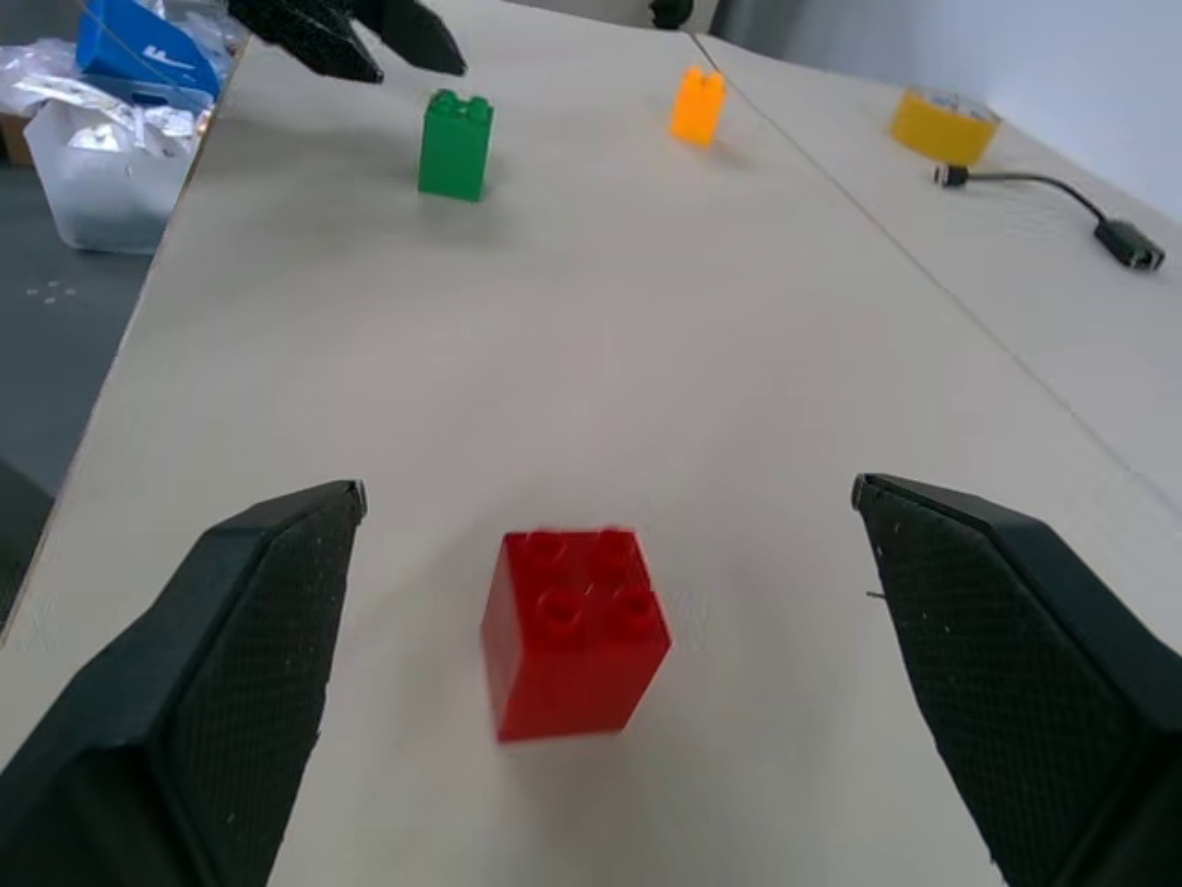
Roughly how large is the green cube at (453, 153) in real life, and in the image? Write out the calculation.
Actual span ≈ 4.3 cm
Endpoints: (448, 196), (461, 100)
Apparent span = sqrt((461 - 448)^2 + (196 - 100)^2) = 97 px
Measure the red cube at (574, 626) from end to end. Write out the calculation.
Actual span ≈ 4.6 cm
Endpoints: (566, 533), (584, 732)
Apparent span = sqrt((584 - 566)^2 + (732 - 533)^2) = 200 px
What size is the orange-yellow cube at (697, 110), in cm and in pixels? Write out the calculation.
Actual span ≈ 4.4 cm
Endpoints: (688, 141), (708, 74)
Apparent span = sqrt((708 - 688)^2 + (141 - 74)^2) = 70 px
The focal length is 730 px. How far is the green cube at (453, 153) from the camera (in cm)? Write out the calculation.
Distance from the camera = focal length * actual span / apparent span = 730 * 4.3 / 97 = 32.4 cm
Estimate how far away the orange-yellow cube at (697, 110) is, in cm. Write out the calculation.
Distance from the camera = focal length * actual span / apparent span = 730 * 4.4 / 70 = 45.9 cm
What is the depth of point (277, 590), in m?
0.073
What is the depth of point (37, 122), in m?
1.255
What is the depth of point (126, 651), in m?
0.060
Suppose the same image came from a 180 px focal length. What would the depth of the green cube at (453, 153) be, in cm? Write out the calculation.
Distance from the camera = focal length * actual span / apparent span = 180 * 4.3 / 97 = 8.0 cm
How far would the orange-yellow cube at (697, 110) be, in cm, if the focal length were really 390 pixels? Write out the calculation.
Distance from the camera = focal length * actual span / apparent span = 390 * 4.4 / 70 = 24.5 cm
